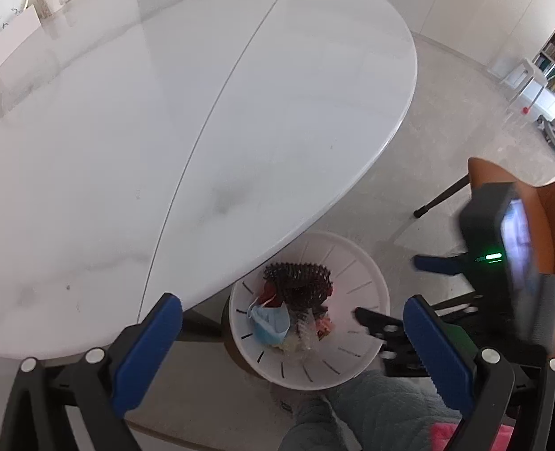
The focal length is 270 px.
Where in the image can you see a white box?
(14, 38)

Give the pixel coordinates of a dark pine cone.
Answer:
[297, 282]

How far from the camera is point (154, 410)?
72.3 centimetres

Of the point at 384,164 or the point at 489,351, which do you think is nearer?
the point at 489,351

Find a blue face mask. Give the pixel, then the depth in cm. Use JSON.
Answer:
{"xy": [271, 323], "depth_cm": 50.3}

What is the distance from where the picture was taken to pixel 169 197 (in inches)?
8.23

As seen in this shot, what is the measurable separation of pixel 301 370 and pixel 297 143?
39.0 cm

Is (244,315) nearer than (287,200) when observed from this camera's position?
No

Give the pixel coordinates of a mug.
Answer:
(52, 0)

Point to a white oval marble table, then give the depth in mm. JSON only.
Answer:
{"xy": [163, 113], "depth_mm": 242}

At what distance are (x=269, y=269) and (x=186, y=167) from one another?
320mm

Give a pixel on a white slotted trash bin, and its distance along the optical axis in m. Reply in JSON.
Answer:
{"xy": [355, 286], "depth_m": 0.509}

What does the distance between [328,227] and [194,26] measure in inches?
33.34

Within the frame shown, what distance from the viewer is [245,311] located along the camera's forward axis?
448 millimetres

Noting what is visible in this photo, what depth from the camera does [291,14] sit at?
1.116 ft

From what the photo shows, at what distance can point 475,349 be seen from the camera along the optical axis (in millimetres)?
66

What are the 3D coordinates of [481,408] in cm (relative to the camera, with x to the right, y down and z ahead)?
(5.0, 4.6, 4.2)

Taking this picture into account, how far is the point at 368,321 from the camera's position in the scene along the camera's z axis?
0.697 ft

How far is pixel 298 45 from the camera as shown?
0.991 ft

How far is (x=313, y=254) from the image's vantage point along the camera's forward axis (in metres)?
0.504

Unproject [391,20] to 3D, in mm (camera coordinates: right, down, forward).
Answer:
(208, -389, 378)

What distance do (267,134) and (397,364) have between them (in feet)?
0.714
